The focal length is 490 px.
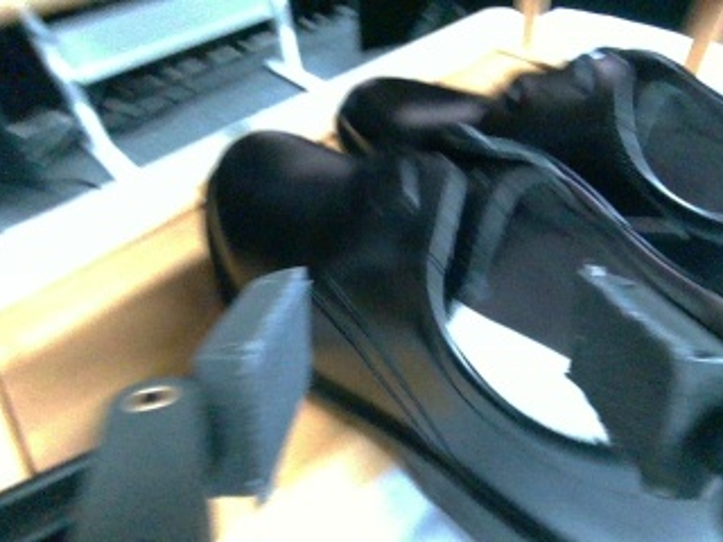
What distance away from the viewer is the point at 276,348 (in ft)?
0.264

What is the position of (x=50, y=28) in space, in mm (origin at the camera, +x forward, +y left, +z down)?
(1657, 1001, -787)

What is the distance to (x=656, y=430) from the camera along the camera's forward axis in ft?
0.223

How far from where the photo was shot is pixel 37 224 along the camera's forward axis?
0.334 metres

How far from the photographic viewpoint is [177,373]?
0.787 feet

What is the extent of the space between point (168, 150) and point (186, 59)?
2.366 ft

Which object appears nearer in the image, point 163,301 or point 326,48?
point 163,301

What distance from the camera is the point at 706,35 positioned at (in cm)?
30.7

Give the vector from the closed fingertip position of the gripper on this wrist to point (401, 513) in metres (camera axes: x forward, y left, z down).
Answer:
(0.073, 0.003, 0.085)

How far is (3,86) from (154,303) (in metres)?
2.148

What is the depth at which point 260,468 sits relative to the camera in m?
0.075

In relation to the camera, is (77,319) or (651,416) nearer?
(651,416)

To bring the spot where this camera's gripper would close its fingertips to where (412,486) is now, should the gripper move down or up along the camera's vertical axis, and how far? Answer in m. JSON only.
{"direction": "down", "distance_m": 0.077}

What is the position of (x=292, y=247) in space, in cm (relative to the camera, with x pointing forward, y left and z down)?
(20.2, 2.8, -1.0)

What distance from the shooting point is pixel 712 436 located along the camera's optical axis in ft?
0.215

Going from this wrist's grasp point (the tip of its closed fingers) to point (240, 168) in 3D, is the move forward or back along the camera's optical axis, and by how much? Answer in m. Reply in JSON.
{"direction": "forward", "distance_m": 0.138}

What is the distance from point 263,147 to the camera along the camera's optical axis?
0.832ft

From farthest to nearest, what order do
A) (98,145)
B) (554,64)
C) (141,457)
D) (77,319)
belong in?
(98,145), (554,64), (77,319), (141,457)

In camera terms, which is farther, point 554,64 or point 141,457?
point 554,64

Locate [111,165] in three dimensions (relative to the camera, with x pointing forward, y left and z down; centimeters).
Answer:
(182.2, 89.0, -37.7)

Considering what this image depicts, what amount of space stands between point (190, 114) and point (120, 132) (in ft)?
0.899

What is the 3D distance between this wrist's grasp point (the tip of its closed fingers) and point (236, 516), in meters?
0.129

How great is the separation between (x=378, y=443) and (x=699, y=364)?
150 millimetres

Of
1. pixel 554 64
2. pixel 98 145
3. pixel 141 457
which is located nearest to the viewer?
pixel 141 457

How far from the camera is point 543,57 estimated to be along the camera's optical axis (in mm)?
402

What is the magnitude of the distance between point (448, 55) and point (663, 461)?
0.423 meters

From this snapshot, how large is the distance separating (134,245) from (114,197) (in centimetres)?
5.9
